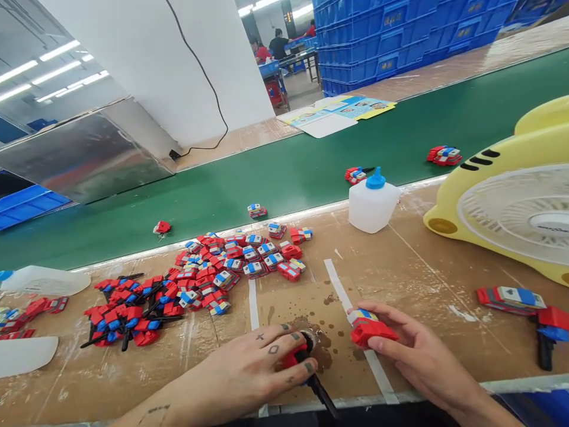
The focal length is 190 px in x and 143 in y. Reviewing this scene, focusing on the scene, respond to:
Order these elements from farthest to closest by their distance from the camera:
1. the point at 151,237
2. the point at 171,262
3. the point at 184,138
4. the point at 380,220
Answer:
1. the point at 184,138
2. the point at 151,237
3. the point at 171,262
4. the point at 380,220

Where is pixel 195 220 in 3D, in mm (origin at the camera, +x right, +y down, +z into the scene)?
(-334, 32, 667)

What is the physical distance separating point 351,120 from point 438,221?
721mm

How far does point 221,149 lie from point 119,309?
100.7 cm

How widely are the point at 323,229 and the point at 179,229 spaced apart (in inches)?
18.84

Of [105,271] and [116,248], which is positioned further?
[116,248]

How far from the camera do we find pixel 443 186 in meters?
0.308

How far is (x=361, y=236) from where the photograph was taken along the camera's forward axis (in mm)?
425

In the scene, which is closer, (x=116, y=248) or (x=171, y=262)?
(x=171, y=262)

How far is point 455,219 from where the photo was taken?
1.100ft

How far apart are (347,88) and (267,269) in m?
1.493

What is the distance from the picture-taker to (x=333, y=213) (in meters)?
0.489

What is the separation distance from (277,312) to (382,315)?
0.175m

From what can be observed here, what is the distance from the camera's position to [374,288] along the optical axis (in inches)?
13.69

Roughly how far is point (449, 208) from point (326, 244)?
0.751 ft

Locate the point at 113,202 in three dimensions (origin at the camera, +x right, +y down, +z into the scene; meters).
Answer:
(-0.898, -0.072, 0.901)

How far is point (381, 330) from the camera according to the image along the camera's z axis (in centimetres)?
24.1

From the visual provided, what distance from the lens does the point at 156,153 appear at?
2.928ft

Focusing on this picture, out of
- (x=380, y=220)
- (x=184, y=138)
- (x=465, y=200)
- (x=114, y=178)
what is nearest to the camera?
(x=465, y=200)

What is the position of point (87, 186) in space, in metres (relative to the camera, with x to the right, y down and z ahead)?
(-1.098, -0.199, 0.946)

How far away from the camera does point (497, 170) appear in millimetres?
247

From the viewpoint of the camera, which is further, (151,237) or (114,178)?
(114,178)

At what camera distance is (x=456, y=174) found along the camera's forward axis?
282 mm
